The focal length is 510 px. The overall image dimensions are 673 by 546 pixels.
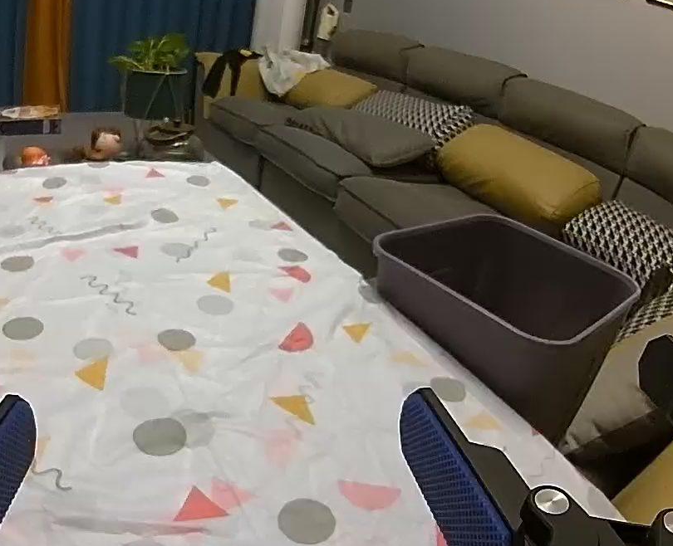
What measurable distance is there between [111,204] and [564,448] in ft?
2.33

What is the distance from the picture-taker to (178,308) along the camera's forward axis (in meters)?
0.40

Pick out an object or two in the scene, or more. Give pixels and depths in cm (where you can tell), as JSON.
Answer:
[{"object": "bin", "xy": [516, 311]}, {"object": "patterned tablecloth", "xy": [59, 319], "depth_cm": 34.5}]

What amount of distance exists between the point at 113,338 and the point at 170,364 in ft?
0.17

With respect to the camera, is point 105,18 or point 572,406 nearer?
point 572,406

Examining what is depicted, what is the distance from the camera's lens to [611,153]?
1.70 m

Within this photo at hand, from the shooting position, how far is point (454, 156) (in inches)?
77.08

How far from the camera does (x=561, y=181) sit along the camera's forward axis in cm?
166.3

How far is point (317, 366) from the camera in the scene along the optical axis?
0.38 metres

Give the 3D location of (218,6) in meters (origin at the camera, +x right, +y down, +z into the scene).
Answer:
(-0.740, -1.878, 3.132)

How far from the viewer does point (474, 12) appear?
2.32 meters

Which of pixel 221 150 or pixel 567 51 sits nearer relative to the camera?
pixel 567 51

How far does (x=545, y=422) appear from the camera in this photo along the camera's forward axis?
43.2 centimetres

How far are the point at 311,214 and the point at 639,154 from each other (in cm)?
131.8

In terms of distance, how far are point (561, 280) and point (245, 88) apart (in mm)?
2547

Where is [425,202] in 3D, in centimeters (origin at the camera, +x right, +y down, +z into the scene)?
(30.8, -23.3, 169.3)

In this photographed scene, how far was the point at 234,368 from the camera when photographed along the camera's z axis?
1.160ft
